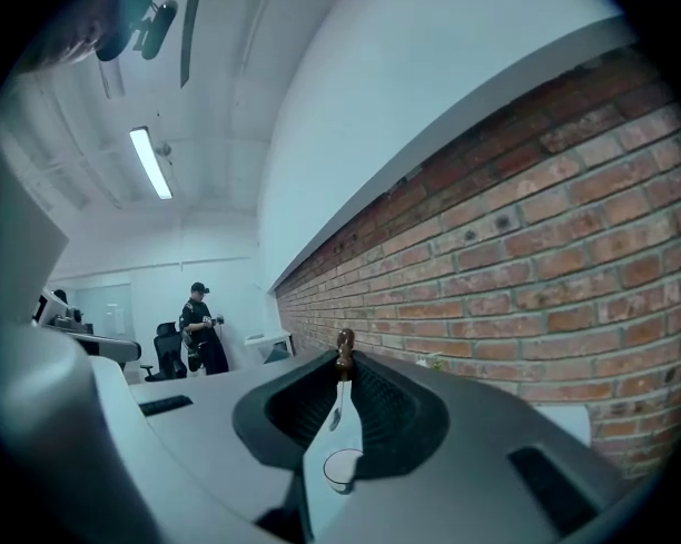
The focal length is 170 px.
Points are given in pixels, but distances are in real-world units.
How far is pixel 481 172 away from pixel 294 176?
97.5cm

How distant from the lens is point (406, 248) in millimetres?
509

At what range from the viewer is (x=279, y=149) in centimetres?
124.7

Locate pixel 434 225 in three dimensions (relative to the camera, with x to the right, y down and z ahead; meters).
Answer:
(0.259, -0.129, 0.418)

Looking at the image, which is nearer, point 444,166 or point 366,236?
point 444,166

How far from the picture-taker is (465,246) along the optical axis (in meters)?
0.353

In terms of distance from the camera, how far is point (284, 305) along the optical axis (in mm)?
2229

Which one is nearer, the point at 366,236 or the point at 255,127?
the point at 366,236

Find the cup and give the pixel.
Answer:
(339, 471)

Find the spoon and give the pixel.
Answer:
(345, 340)

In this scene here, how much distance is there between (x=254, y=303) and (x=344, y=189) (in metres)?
2.725

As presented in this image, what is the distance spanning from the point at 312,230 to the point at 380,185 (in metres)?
0.411

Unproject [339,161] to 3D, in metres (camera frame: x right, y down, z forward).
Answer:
(-0.003, -0.388, 0.530)

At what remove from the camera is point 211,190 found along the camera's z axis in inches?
86.16

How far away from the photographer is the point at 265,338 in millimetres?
2004

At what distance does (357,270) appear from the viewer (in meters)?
0.740

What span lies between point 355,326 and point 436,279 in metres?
0.484

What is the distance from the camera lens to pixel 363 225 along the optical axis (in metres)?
0.674

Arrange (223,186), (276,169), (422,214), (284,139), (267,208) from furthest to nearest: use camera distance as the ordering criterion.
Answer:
(223,186), (267,208), (276,169), (284,139), (422,214)
